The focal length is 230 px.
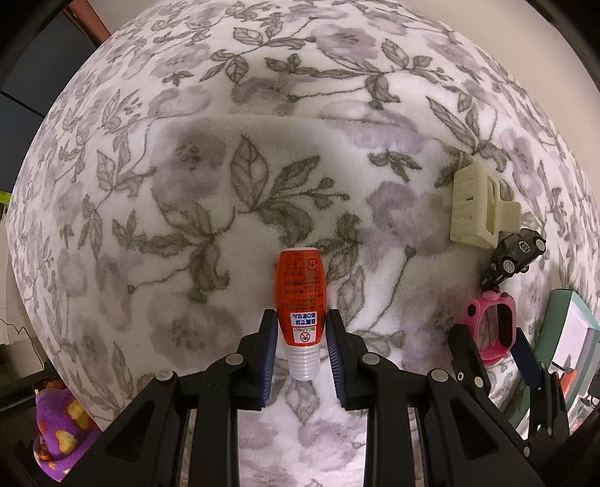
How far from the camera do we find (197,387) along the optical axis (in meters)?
0.063

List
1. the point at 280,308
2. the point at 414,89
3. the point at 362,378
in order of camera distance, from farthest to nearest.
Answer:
1. the point at 414,89
2. the point at 280,308
3. the point at 362,378

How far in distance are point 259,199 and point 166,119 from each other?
10.6cm

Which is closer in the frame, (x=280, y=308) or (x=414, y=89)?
(x=280, y=308)

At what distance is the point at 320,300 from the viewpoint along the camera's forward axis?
4.41 inches

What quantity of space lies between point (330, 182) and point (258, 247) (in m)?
0.058

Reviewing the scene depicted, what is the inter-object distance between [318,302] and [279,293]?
2.0cm

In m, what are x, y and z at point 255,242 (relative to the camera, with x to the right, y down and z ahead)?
(-0.026, -0.009, 0.133)

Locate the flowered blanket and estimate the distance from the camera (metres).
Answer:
(187, 187), 0.135 metres

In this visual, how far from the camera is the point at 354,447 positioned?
125 mm

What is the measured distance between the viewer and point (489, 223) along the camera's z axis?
4.34 inches

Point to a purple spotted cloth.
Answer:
[60, 442]

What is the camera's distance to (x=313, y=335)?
11.1 cm

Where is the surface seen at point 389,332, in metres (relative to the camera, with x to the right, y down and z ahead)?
(0.055, 0.046, 0.129)

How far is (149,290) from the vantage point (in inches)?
5.27

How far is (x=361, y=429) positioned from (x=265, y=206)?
16.6 cm

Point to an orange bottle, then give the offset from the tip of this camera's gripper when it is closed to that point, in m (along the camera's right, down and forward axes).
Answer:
(300, 289), offset (0.001, -0.019, -0.019)

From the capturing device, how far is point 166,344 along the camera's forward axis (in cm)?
13.2

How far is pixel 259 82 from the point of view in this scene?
0.138 metres

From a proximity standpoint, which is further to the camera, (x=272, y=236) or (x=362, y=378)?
(x=272, y=236)
